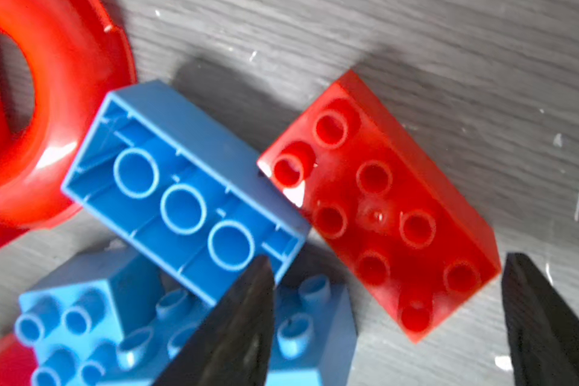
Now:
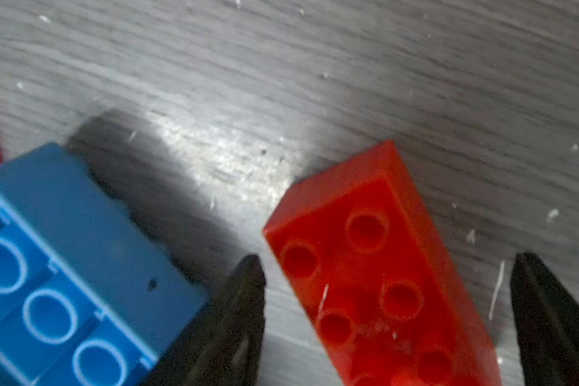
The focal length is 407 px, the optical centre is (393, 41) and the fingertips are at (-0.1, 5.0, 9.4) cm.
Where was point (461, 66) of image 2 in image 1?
out of view
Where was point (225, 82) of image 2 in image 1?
[336, 3]
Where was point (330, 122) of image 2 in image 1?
[428, 36]
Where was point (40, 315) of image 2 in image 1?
[174, 210]
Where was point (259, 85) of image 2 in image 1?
[365, 5]
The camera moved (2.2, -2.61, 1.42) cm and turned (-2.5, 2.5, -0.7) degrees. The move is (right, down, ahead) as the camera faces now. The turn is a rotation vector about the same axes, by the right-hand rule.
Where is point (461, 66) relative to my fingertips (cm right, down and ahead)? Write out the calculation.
In image 1: out of view, so can't triangulate
Depth by eye ≈ 10.1 cm
Right of the camera = (x − centre x) × depth ÷ focal length = (461 − 393) × 10.1 ÷ 407 = 1.7 cm
Down from the camera = (y − centre y) × depth ÷ focal length = (66 − 41) × 10.1 ÷ 407 = 0.6 cm
Offset = (right, down, depth) − fingertips = (1.7, 0.6, 10.1) − (-0.1, 5.0, 9.4) = (1.8, -4.4, 0.7) cm
Between the fingers? no
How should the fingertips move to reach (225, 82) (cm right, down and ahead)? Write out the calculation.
In image 1: (336, 3)
Lens distortion: small
Corrected for the turn = (336, 3) rotated by (2.5, -2.5, 0.7) degrees = (318, -16)
Shift in y = -16 − 82 = -98 px
Pixels from centre = -16 − 41 = -57 px
Depth = (focal length × move down − pixels from centre × move ahead) ÷ shift = (407 × (-2.61) − (-57) × 1.42) ÷ (-98) = (-1062.27 − (-80.94)) ÷ (-98) = -981.33 ÷ (-98) = 10.0 cm
Right of the camera = (x − centre x) × depth ÷ focal length = (225 − 393) × 10.0 ÷ 407 = -4.1 cm
Down from the camera = (y − centre y) × depth ÷ focal length = (82 − 41) × 10.0 ÷ 407 = 1.0 cm
Offset = (right, down, depth) − fingertips = (-4.1, 1.0, 10.0) − (-0.1, 5.0, 9.4) = (-4.0, -4.0, 0.6) cm
Between the fingers? no
